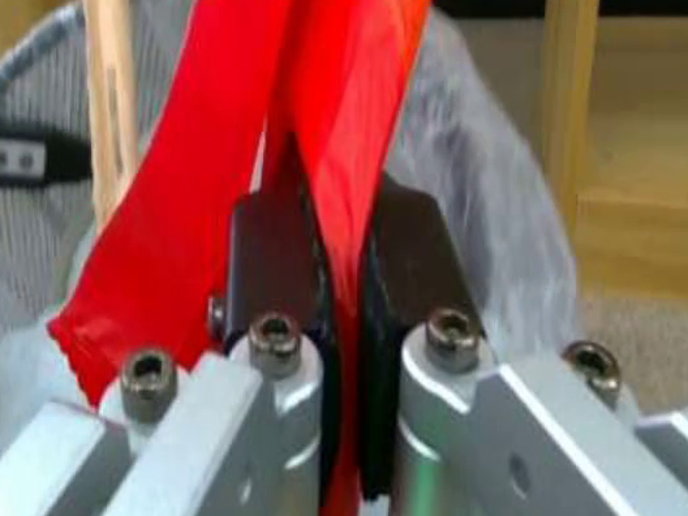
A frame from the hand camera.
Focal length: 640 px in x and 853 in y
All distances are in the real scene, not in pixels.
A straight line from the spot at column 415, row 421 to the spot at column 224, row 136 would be 0.060 metres long.
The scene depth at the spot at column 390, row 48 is 0.109 metres.
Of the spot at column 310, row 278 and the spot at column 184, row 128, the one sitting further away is the spot at column 184, row 128.
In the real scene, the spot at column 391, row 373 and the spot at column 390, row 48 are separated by 0.042 metres, point to point.
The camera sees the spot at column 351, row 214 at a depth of 0.110 metres.
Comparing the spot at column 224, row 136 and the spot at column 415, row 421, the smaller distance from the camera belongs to the spot at column 415, row 421.
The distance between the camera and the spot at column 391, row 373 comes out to 0.097 metres.
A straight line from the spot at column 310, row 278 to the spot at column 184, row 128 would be 0.046 metres long.
